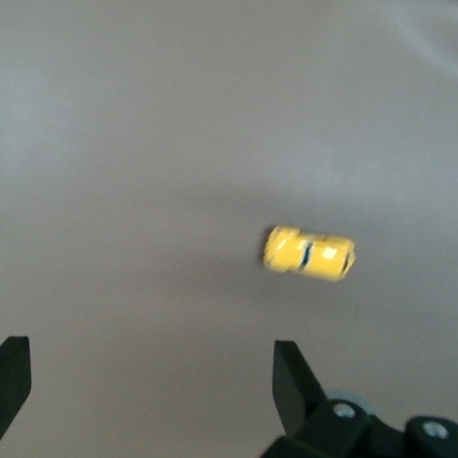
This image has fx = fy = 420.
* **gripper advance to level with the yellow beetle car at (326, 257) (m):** 0.307
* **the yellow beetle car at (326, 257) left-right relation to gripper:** right
